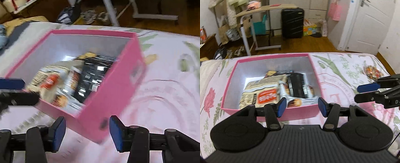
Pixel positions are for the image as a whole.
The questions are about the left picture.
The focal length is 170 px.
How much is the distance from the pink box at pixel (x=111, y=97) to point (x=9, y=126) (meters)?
0.326 m
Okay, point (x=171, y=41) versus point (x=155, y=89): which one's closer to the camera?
point (x=155, y=89)
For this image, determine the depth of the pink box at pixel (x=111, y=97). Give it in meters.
0.293 m
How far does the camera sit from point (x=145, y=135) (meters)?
0.090 m
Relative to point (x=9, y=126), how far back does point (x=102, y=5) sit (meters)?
1.310 m
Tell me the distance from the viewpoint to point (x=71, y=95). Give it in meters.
0.327 m
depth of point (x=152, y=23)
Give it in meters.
1.247 m
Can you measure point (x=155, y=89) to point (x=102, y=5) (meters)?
1.636 m
